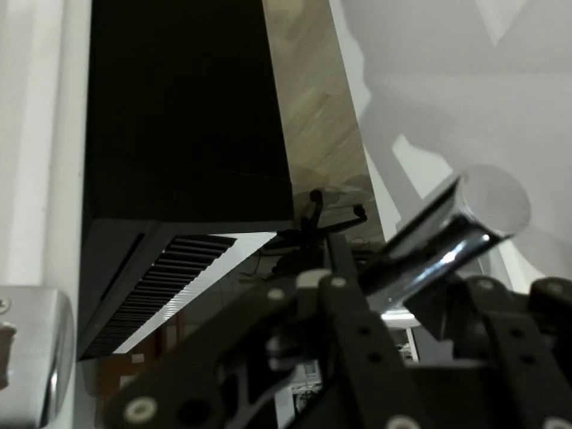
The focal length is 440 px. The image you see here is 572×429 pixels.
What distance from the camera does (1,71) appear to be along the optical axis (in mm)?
220

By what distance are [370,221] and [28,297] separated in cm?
349.2

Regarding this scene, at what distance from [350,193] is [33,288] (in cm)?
294.2

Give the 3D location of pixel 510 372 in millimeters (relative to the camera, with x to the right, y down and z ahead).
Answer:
(43, 30, 83)

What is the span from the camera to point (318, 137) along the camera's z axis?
2.342 metres

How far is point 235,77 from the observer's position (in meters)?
0.711

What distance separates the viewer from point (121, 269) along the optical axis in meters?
0.731

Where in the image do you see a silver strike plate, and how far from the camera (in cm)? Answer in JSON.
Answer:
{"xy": [25, 340], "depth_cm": 18.2}

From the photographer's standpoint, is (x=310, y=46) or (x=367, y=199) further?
(x=367, y=199)

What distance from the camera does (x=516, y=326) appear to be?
0.322 feet

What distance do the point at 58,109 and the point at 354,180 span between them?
8.869 feet

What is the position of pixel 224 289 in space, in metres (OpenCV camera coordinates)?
(-0.548, 0.665, 3.891)

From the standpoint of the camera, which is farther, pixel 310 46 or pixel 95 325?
pixel 310 46

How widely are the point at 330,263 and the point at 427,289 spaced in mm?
34

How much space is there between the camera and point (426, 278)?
4.88 inches

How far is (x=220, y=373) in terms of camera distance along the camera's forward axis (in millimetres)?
92

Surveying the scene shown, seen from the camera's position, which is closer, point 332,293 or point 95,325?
point 332,293

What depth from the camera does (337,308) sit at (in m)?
0.112
